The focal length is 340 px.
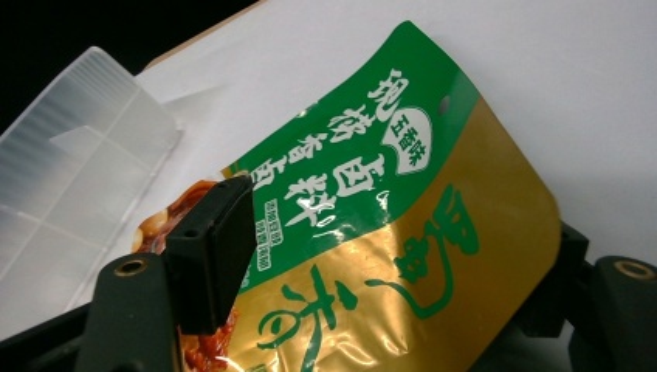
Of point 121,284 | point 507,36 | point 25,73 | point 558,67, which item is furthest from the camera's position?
point 25,73

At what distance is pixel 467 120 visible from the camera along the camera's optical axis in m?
0.128

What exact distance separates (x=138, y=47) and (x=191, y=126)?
126.7 centimetres

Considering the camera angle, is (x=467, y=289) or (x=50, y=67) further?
(x=50, y=67)

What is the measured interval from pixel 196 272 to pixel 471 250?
0.065m

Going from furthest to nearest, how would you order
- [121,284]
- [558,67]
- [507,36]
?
[507,36], [558,67], [121,284]

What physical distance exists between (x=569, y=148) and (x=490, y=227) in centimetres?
6.0

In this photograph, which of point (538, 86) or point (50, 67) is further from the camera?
point (50, 67)

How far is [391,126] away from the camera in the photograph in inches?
6.01

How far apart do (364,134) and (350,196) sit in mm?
35

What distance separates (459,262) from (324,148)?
94 mm

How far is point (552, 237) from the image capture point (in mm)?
72

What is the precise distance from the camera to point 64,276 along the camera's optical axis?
24.5 cm

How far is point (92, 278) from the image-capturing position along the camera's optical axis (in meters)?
0.258

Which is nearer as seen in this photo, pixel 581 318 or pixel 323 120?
pixel 581 318

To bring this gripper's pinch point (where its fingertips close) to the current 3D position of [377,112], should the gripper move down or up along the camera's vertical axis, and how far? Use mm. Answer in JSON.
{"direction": "up", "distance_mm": 42}

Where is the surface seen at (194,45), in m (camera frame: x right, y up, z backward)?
(-0.191, 0.201, -0.480)

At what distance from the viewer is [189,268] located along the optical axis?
0.232ft

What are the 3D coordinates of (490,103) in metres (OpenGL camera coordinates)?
(0.070, 0.036, -0.144)

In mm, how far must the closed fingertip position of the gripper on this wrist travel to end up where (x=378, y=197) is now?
25

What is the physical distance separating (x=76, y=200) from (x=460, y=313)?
0.909ft

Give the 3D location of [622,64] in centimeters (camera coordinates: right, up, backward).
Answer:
(10.7, 4.4, -12.2)

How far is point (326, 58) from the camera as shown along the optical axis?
244mm

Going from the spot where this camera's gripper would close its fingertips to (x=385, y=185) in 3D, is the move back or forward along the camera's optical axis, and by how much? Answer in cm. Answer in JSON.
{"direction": "forward", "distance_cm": 2.5}

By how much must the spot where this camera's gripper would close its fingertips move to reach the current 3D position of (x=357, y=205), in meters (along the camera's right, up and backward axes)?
(0.003, -0.002, -0.026)

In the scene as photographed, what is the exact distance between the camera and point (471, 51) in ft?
0.549

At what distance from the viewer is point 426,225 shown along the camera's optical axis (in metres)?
0.118
